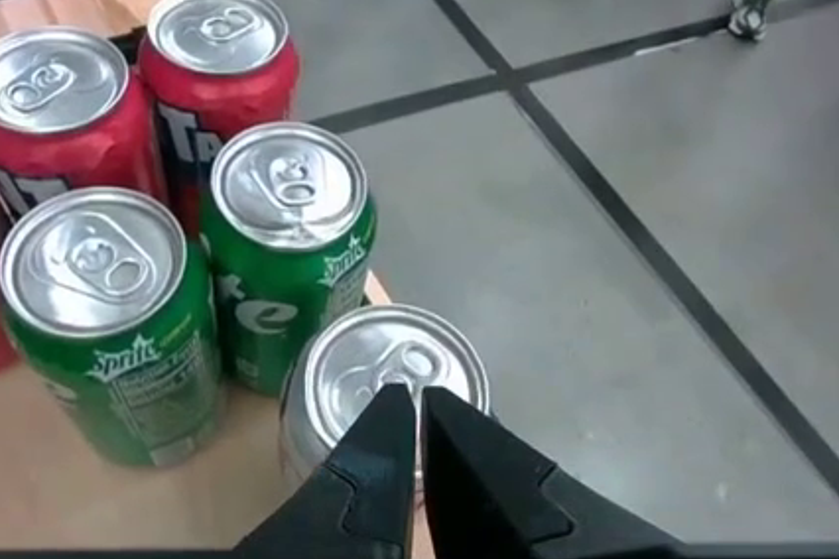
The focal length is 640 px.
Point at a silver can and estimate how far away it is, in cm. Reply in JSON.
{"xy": [392, 345], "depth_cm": 19.1}
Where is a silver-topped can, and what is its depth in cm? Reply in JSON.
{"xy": [103, 266], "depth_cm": 19.2}
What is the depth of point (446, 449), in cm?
8.6
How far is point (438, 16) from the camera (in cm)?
205.3
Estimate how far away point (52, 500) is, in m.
0.269
